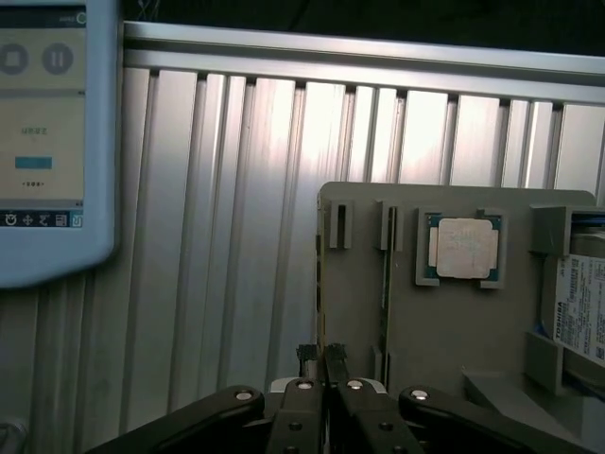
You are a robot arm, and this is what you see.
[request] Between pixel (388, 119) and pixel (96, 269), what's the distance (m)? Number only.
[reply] 0.264
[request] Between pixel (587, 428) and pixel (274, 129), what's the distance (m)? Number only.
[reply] 0.337
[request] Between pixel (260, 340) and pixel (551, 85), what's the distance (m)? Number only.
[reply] 0.300
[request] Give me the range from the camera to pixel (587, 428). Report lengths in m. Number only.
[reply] 0.285
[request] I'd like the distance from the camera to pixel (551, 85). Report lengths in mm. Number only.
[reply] 282
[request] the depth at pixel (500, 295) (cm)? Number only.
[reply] 28.0
